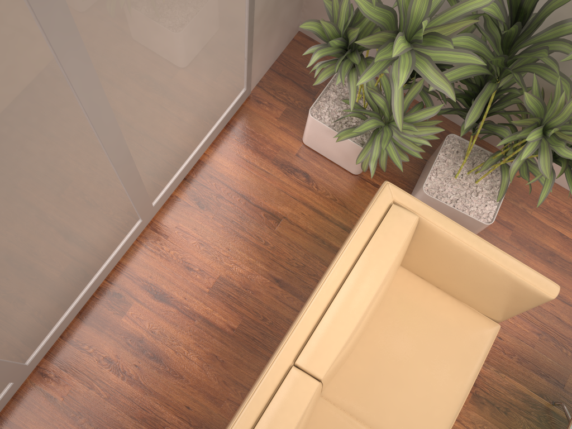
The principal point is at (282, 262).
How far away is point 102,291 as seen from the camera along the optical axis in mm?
2680

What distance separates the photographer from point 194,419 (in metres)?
2.54

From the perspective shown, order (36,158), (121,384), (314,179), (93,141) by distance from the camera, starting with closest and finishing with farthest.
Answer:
(36,158) → (93,141) → (121,384) → (314,179)

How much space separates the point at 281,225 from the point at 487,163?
115 centimetres

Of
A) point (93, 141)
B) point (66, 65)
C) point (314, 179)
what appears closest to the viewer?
point (66, 65)

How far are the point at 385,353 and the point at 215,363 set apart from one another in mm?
906

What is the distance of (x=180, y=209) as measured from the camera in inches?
112

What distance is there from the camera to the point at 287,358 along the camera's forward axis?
1.88 m

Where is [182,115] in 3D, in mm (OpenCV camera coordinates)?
(-486, -713, 2399)

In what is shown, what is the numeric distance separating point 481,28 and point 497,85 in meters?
0.23

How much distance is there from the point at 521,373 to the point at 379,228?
4.61 ft

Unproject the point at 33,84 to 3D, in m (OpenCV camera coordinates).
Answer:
(-0.71, -0.51, 1.40)

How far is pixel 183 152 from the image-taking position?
267cm

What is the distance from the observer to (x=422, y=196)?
2719mm

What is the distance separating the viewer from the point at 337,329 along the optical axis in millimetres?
1892

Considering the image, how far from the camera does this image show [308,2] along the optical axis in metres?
3.02

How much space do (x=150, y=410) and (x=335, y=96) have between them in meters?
1.99

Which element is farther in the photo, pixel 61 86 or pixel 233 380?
pixel 233 380

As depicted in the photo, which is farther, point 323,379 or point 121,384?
point 121,384

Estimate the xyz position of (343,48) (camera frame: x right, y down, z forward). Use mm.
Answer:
(262, -918, 2119)

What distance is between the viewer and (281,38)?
10.0ft

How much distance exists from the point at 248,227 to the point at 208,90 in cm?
78

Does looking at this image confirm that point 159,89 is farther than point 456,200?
No
